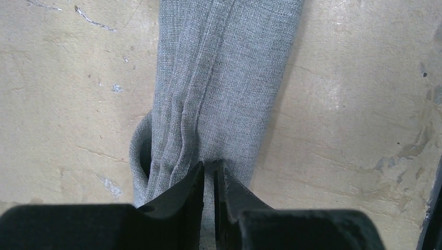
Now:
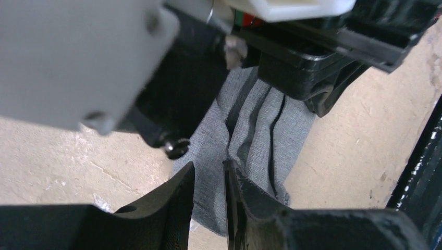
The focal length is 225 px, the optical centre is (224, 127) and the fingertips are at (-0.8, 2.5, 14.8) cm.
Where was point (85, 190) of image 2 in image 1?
[86, 172]
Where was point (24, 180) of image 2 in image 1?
[44, 176]
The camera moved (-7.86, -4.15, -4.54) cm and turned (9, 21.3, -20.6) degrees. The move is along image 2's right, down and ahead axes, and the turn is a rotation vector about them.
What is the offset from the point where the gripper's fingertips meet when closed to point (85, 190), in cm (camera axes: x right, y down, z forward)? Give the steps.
Match in image 1: (86, 172)
Lens distortion: small
With the camera's turn undone = (86, 172) rotated by (-9, -21.3, 20.6) degrees = (-101, 141)
Shift in x = -101 - 85 = -186 px
Pixels from centre = -101 - 224 = -325 px
Depth = (focal length × move right - pixels from centre × move ahead) / shift = (225 × (-7.86) - (-325) × (-4.54)) / (-186) = (-1768.5 - 1475.5) / (-186) = -3244 / (-186) = 17.4 cm
Right of the camera ≈ -10.9 cm
Down from the camera ≈ 5.0 cm
From the fingertips = (right, down, depth) - fingertips = (-10.9, 5.0, 17.4) - (-0.8, 2.5, 14.8) = (-10.1, 2.5, 2.6) cm
Would the fingertips close on that exact spot? no
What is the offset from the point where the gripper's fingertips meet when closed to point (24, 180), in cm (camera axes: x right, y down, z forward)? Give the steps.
Match in image 1: (44, 176)
Lens distortion: small
With the camera's turn undone = (44, 176) rotated by (-9, -21.3, 20.6) degrees = (-197, 123)
Shift in x = -197 - 24 = -221 px
Pixels from centre = -197 - 224 = -421 px
Depth = (focal length × move right - pixels from centre × move ahead) / shift = (225 × (-7.86) - (-421) × (-4.54)) / (-221) = (-1768.5 - 1911.34) / (-221) = -3679.84 / (-221) = 16.7 cm
Right of the camera ≈ -15.1 cm
Down from the camera ≈ 4.0 cm
From the fingertips = (right, down, depth) - fingertips = (-15.1, 4.0, 16.7) - (-0.8, 2.5, 14.8) = (-14.3, 1.5, 1.9) cm
Would the fingertips close on that exact spot? no
